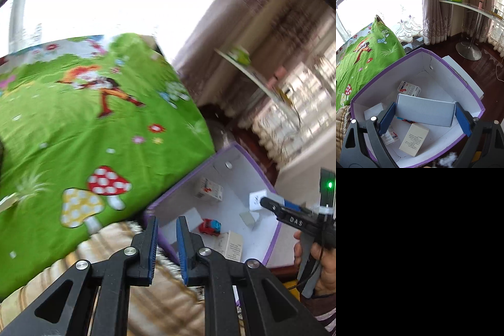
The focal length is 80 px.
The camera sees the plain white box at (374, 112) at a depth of 20.7 cm.
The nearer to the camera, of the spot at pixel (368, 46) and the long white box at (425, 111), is the long white box at (425, 111).
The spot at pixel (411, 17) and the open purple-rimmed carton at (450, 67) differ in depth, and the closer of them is the open purple-rimmed carton at (450, 67).
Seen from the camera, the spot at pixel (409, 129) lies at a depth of 19.1 cm.
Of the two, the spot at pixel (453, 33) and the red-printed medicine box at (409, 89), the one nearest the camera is the red-printed medicine box at (409, 89).
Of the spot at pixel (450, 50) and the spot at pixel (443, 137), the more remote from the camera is the spot at pixel (450, 50).
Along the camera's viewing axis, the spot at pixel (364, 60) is 26.8 cm out.
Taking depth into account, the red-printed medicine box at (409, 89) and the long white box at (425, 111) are 15.6 cm apart.
